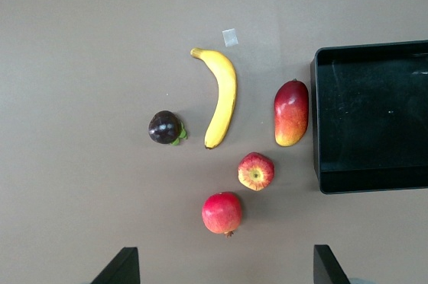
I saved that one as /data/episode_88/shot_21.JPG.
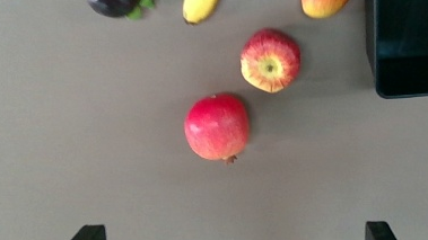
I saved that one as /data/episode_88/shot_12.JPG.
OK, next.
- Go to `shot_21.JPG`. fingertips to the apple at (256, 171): 37.9 cm
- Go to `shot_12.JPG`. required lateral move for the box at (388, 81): right
